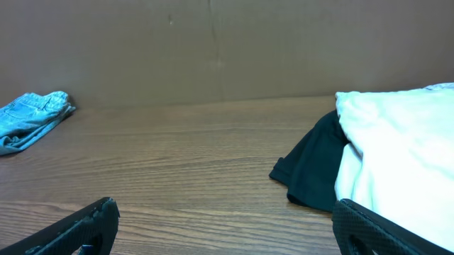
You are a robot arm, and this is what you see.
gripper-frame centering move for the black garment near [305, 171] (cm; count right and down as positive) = (12, 13)
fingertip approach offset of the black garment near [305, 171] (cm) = 21
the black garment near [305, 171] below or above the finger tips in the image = above
